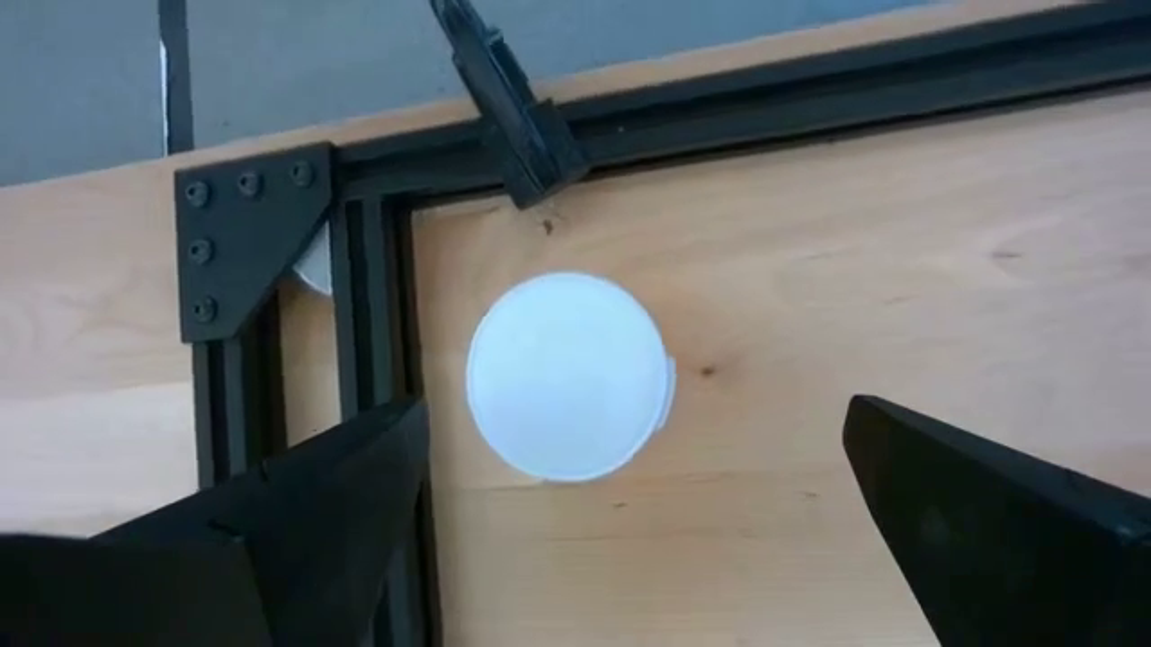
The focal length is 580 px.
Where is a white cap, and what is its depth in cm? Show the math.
Position in the image: (569, 362)
Endpoints: (494, 449), (639, 304)
Size in pixels = sqrt((639 - 494)^2 + (449 - 304)^2) = 205 px
Actual size: about 4.4 cm
Depth = focal length * actual size / size in pixels = 580 * 4.4 / 205 = 12.4 cm
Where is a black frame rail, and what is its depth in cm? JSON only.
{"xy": [1056, 54], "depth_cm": 16.0}
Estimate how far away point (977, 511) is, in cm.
7.6
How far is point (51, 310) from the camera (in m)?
0.237
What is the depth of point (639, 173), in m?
0.194
